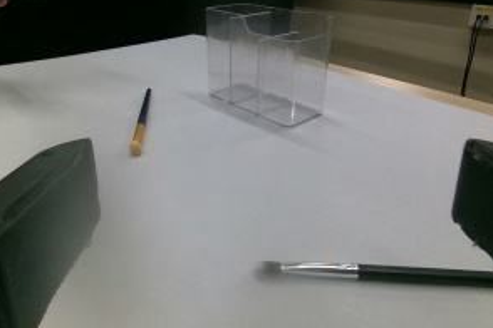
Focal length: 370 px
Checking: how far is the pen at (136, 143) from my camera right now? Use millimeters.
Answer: It's 305 millimeters away.
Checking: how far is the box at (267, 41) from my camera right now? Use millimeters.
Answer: It's 335 millimeters away.
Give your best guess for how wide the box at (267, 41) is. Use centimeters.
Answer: About 13.1 centimeters, judging by the image.
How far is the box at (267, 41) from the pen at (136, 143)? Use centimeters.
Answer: 14.8 centimeters or so.
